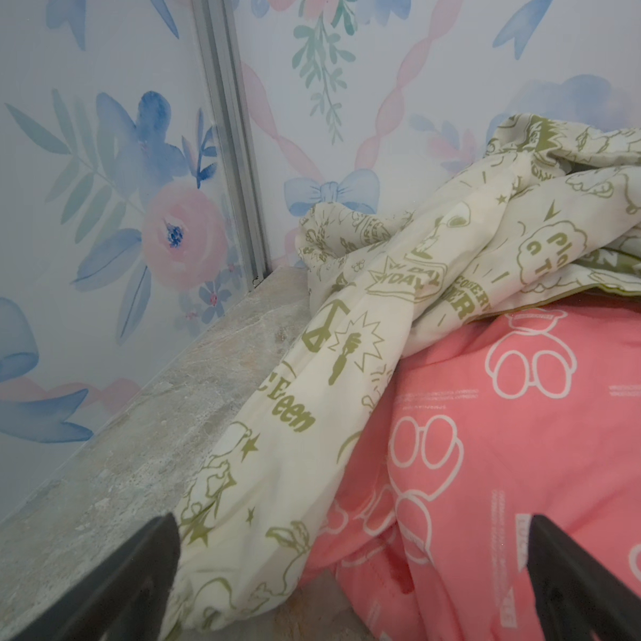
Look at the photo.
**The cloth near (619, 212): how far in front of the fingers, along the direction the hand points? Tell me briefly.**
Close to 12 centimetres.

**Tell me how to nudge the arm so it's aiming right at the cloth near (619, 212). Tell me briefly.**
Roughly 14 centimetres to the right and 6 centimetres up.

